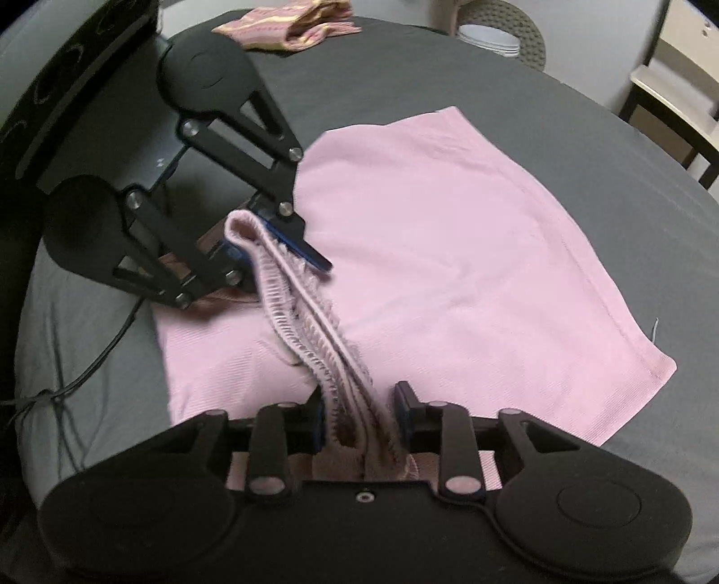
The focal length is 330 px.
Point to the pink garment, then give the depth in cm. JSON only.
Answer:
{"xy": [449, 251], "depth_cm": 20.0}

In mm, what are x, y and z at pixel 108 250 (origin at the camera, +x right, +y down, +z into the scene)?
(-112, -27, 112)

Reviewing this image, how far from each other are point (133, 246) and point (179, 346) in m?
0.074

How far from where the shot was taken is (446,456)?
0.070 m

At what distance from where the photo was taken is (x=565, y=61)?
94.5 centimetres

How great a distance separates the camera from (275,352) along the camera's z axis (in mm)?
156

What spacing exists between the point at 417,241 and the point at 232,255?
111 mm

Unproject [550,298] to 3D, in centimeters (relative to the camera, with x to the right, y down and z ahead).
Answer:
(11.4, -0.9, 18.6)

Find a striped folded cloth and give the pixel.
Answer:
(287, 27)

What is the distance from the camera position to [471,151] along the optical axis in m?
0.242

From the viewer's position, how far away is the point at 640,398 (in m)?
0.155

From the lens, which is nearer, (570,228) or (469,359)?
(469,359)

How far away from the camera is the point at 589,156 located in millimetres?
248

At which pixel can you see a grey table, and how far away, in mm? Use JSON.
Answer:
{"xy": [584, 134], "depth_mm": 265}

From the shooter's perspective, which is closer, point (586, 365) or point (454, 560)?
point (454, 560)

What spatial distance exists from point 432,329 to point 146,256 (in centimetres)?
14.9

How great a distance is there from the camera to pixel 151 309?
0.195 m

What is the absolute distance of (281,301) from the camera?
15.5 centimetres

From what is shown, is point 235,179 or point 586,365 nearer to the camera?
point 586,365

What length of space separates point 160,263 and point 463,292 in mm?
162
